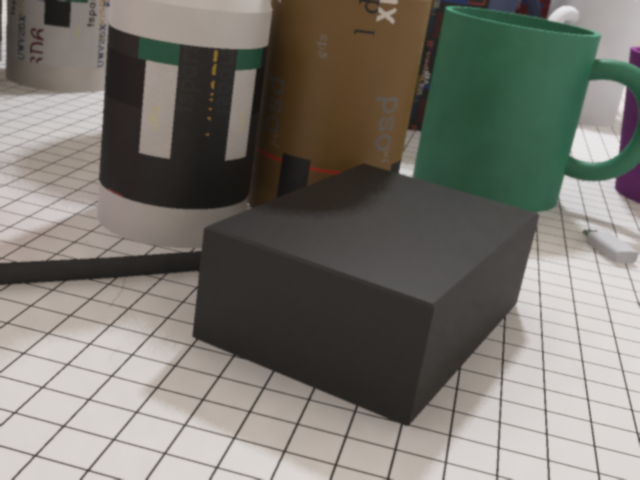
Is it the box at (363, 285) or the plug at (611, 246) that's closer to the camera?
the box

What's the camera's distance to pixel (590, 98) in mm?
about 648 millimetres

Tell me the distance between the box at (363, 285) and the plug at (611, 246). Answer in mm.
about 190 millimetres

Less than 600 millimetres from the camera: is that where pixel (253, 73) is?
yes

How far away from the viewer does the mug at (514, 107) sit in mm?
about 395 millimetres

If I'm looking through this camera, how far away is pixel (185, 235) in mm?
about 308 millimetres

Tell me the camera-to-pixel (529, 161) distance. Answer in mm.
about 405 millimetres

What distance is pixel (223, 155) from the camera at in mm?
about 303 millimetres

